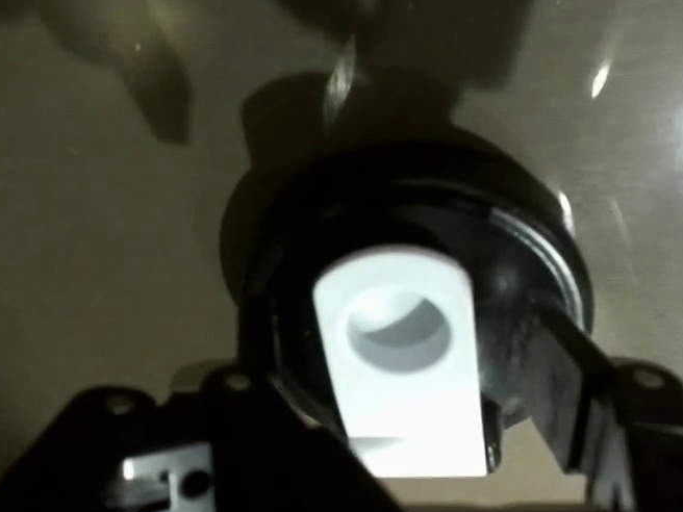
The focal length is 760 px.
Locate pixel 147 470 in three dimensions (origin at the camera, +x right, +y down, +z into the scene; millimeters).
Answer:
(-29, 32, 109)

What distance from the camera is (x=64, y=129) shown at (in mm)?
211

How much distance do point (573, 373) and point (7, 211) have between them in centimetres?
17.2

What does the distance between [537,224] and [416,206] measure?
0.099 feet

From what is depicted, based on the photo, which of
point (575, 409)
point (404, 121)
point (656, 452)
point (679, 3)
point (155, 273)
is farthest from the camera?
point (155, 273)

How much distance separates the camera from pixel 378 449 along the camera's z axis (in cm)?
20.1

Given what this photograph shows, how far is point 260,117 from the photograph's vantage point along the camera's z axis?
0.667ft

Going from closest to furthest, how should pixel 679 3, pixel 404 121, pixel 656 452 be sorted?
pixel 656 452 < pixel 679 3 < pixel 404 121

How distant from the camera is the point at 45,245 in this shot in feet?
0.768

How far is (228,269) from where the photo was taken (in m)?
0.233

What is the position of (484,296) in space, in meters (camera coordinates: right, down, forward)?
(0.035, 0.010, 0.192)

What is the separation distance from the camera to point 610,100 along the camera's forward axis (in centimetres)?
19.4

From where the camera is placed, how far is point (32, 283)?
244 mm

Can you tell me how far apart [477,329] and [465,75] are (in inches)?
2.47

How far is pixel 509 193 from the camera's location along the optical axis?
193 millimetres

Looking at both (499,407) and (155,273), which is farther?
(155,273)

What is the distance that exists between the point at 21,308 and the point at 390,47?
0.152 m

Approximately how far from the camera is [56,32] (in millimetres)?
194

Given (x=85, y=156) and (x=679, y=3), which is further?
(x=85, y=156)

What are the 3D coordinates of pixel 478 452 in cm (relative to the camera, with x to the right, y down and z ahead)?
(3.4, 5.0, 19.9)

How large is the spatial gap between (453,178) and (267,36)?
0.191ft

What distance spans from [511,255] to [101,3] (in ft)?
0.393

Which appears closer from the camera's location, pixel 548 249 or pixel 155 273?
pixel 548 249
